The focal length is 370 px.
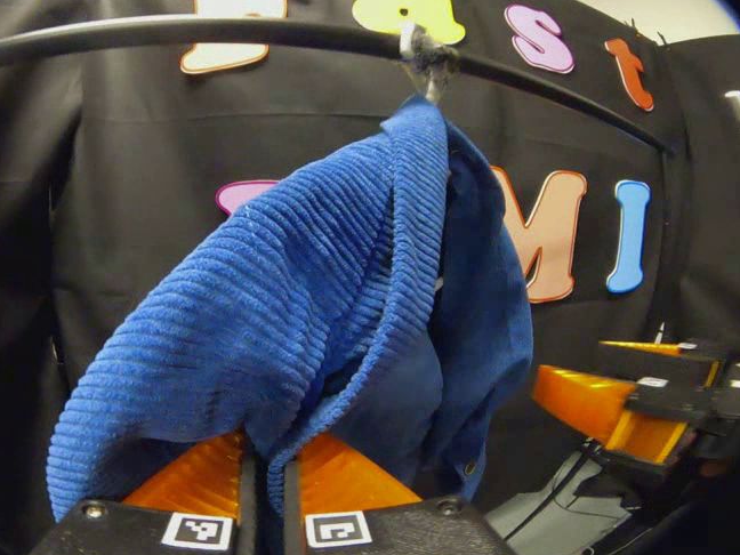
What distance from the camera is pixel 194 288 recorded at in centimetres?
8.5

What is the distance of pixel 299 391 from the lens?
108 millimetres

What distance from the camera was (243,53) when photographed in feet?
1.606

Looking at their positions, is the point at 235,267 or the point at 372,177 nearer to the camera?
the point at 235,267

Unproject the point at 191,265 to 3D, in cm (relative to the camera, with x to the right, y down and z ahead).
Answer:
(-4.6, -0.3, 8.7)

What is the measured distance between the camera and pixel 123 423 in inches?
2.86

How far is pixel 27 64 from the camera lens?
0.972ft

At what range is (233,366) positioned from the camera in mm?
95

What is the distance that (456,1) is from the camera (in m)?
0.562

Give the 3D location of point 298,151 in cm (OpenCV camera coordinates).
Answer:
(-10.8, -23.2, 55.0)

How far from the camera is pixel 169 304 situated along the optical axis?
82mm

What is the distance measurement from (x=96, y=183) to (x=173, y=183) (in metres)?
0.145

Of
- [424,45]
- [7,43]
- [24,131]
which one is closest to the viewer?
[7,43]

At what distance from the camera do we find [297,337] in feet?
0.350

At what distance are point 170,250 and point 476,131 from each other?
594 millimetres

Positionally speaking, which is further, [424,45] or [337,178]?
[424,45]

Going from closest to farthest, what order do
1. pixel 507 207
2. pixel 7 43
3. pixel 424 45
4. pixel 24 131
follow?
pixel 7 43
pixel 424 45
pixel 24 131
pixel 507 207

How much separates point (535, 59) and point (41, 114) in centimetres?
99.9

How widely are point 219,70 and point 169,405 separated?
0.633m

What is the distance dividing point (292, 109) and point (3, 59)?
50.8 cm

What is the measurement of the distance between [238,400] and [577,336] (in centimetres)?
83.1

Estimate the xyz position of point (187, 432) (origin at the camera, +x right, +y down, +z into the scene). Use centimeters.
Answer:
(-5.1, 5.5, 9.2)
